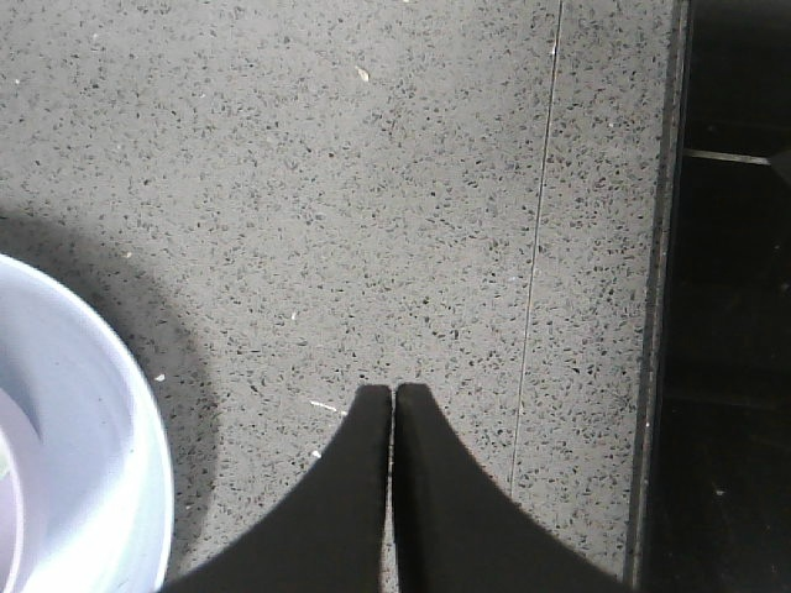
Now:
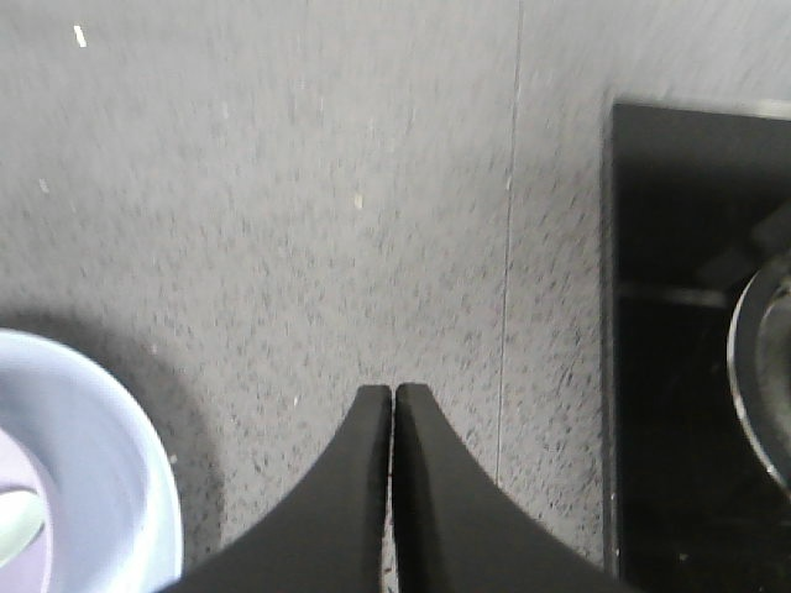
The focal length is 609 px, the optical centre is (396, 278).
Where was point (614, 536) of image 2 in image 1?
[645, 466]
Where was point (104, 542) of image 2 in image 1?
[91, 467]
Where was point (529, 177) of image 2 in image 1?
[580, 38]
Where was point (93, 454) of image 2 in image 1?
[70, 373]
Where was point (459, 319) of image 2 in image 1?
[483, 222]
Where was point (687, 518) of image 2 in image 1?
[730, 450]
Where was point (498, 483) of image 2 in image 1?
[520, 409]
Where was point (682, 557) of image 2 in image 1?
[719, 491]
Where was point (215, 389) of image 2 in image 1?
[202, 302]
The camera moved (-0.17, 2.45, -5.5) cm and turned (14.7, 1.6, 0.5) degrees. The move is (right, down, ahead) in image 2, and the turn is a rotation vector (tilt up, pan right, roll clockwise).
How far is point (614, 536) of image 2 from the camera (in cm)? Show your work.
Same point in image 1: (645, 466)
Lens distortion: small
With the camera's turn undone = (645, 466) rotated by (-14.7, -1.6, -0.5) degrees = (657, 650)
Parallax in y = 650 - 536 = 114 px
Pixels from centre = 650 - 278 = 372 px
Depth = (focal length * move down - pixels from centre * move ahead) / parallax = (609 * 2.45 - 372 * (-5.5)) / 114 = (1492.05 - (-2046)) / 114 = 3538.05 / 114 = 31.0 cm
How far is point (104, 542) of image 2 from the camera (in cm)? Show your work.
Same point in image 1: (91, 467)
Lens distortion: small
With the camera's turn undone = (91, 467) rotated by (-14.7, -1.6, -0.5) degrees = (31, 666)
Parallax in y = 666 - 542 = 124 px
Pixels from centre = 666 - 278 = 388 px
Depth = (focal length * move down - pixels from centre * move ahead) / parallax = (609 * 2.45 - 388 * (-5.5)) / 124 = (1492.05 - (-2134)) / 124 = 3626.05 / 124 = 29.2 cm
